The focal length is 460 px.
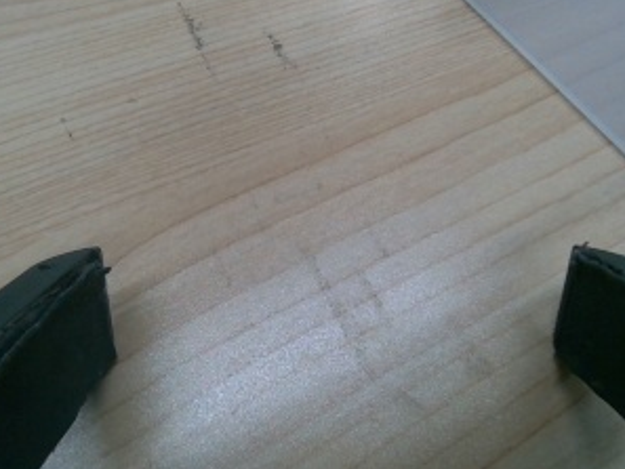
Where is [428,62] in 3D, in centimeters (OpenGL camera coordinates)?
(3.3, 5.0, -13.4)

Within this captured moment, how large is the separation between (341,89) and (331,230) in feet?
0.145

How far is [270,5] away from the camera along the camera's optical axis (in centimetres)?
14.2

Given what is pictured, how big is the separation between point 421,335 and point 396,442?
0.022 meters

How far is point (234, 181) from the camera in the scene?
0.368ft

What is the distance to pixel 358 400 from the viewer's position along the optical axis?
91mm

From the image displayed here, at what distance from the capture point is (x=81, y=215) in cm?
10.6

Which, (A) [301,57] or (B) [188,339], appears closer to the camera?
(B) [188,339]

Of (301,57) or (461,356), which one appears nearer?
(461,356)

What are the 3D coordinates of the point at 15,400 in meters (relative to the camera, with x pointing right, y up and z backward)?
(-0.039, -0.022, -0.057)

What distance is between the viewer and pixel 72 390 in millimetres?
71

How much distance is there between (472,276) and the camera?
10.4 cm

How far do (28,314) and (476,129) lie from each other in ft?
0.364

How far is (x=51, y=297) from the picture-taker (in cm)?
6.6

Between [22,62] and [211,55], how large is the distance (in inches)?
2.18

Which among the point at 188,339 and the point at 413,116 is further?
the point at 413,116

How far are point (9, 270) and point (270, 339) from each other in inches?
2.43

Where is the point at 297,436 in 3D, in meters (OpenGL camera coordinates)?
(-0.003, -0.039, -0.087)

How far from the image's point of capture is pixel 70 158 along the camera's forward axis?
0.370 ft

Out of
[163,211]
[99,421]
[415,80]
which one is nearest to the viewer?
[99,421]

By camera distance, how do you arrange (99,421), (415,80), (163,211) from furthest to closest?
(415,80), (163,211), (99,421)

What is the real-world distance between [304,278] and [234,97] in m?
0.056

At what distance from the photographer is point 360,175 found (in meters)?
0.115
